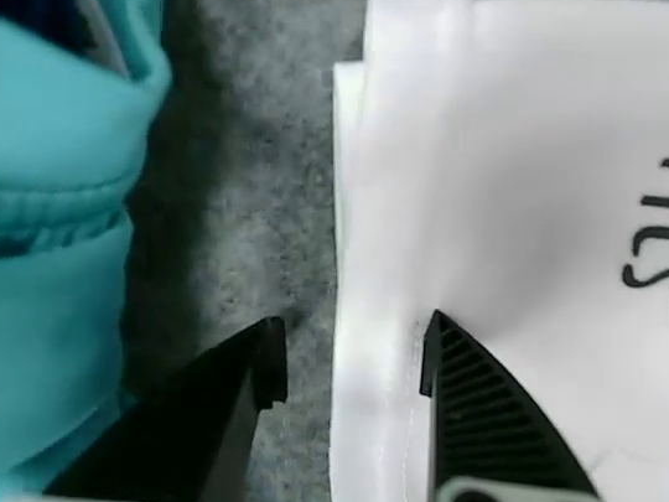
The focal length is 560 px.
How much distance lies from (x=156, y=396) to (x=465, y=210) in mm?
77

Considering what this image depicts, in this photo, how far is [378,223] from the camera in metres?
0.13

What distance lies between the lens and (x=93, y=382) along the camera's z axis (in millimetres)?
117

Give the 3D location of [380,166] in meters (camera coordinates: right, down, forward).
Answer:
(0.010, -0.019, 0.127)

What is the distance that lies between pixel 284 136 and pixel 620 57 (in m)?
0.07

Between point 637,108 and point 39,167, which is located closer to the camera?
point 39,167

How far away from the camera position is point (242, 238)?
0.14m

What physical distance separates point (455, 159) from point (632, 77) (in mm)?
40

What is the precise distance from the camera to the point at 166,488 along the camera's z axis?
0.08 m

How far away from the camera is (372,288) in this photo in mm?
134

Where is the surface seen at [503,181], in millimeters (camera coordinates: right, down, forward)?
(39, -16, 131)

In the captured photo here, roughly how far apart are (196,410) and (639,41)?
0.378 feet

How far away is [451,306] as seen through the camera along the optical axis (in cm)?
13.5

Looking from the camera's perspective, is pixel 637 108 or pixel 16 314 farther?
pixel 637 108

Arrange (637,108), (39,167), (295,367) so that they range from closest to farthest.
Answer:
(39,167) → (637,108) → (295,367)

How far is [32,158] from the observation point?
8.9 centimetres

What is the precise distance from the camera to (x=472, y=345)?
0.12 metres

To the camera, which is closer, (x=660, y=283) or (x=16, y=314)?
(x=16, y=314)

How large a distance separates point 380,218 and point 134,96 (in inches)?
2.33

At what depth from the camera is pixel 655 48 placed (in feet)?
0.40

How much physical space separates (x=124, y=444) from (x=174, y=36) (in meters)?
0.09

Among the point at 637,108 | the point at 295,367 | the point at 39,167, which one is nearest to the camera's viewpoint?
the point at 39,167

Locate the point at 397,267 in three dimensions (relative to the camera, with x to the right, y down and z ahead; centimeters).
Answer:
(1.5, 0.4, 13.2)
